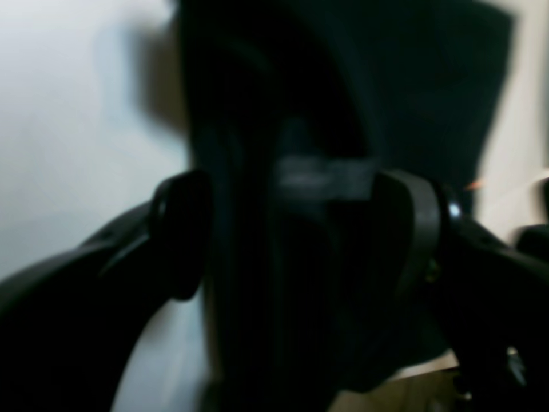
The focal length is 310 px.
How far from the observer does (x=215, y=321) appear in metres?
0.160

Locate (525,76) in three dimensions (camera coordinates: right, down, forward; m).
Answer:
(0.321, -0.166, 0.374)

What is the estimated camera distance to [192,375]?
0.157 meters

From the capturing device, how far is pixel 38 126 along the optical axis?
11.8 centimetres

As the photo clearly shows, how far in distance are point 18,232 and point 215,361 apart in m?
0.105

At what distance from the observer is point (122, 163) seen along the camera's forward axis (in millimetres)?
134

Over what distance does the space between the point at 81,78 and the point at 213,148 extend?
0.181 ft

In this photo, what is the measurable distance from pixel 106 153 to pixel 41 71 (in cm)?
3.5

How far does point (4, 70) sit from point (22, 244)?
0.061m

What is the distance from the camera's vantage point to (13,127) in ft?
0.375

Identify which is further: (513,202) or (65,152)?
(513,202)

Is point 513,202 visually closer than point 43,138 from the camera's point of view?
No

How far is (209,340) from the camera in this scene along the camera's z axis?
0.524 feet

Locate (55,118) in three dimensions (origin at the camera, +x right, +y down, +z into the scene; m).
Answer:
(-0.081, -0.032, 0.121)

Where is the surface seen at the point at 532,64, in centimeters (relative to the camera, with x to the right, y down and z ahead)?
(34.1, -18.8, 38.7)

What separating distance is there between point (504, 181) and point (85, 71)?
1.421 feet

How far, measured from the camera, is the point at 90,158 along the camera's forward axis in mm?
127

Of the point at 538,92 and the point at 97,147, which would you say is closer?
the point at 97,147

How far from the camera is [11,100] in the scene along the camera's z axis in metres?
0.114

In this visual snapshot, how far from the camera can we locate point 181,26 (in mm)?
141

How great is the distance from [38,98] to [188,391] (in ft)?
0.469
